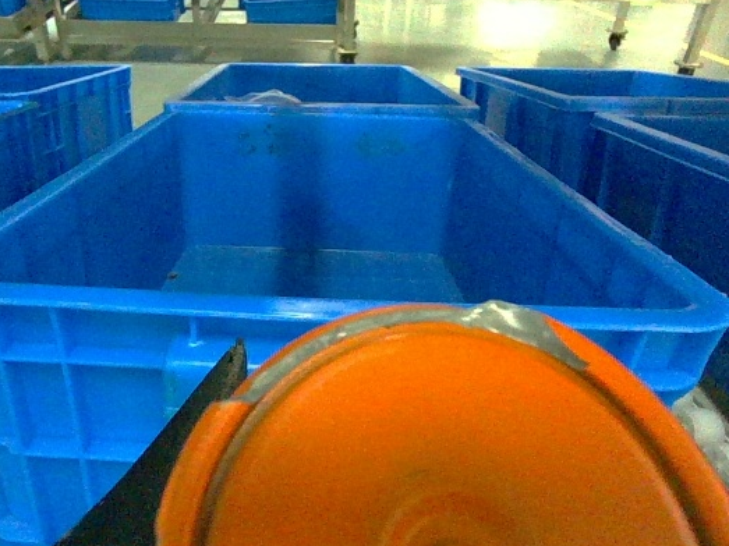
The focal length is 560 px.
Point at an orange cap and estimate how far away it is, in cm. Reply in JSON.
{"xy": [450, 451], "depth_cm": 7.8}
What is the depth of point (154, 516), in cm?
7.2
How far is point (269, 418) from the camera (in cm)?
8.1
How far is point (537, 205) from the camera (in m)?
0.36
